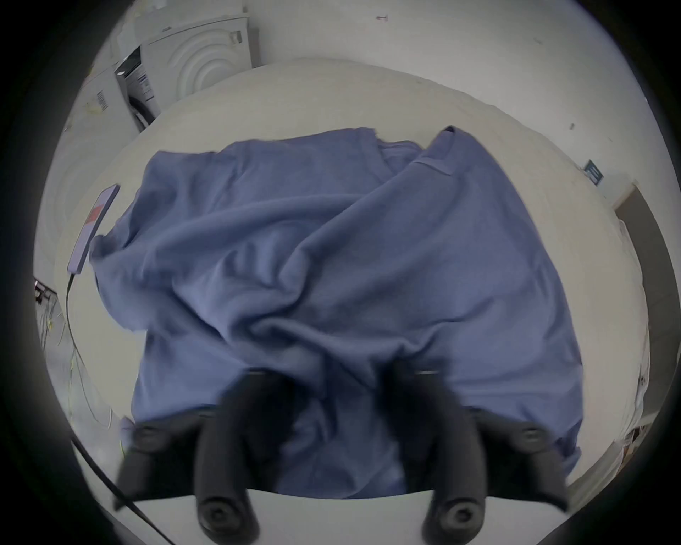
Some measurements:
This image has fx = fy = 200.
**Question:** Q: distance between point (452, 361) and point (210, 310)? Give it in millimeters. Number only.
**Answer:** 184

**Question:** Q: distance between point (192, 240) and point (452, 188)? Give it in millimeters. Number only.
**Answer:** 260

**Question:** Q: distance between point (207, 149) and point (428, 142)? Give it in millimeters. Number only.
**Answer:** 285

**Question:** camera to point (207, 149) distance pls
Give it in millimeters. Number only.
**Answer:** 190

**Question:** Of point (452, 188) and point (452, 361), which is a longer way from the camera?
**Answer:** point (452, 188)

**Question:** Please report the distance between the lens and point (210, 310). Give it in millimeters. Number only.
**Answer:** 123

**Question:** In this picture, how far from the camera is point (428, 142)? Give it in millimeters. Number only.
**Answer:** 204

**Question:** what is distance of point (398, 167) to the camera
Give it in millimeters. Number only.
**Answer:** 175

